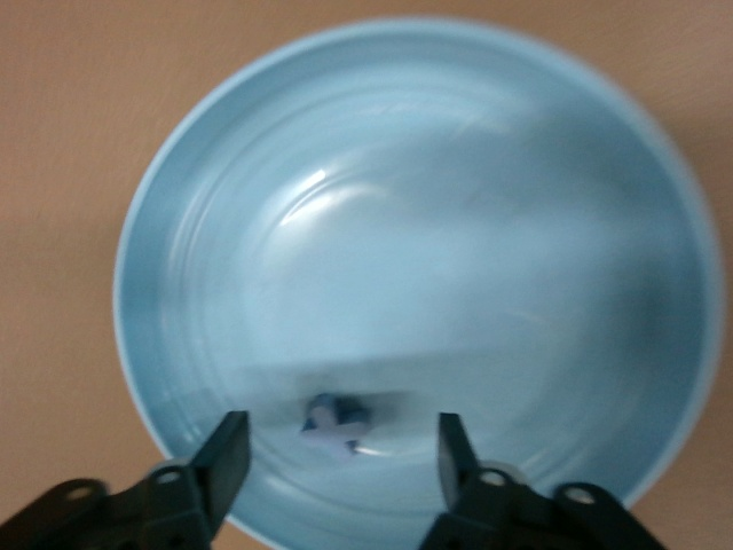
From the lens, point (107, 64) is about 15.8 cm away.
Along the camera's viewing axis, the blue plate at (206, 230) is 16.2 cm out.
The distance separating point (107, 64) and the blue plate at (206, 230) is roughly 6.9 cm.
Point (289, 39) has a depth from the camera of 15.1 cm.
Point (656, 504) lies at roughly 18.6 cm from the camera.
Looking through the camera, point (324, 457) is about 18.8 cm away.
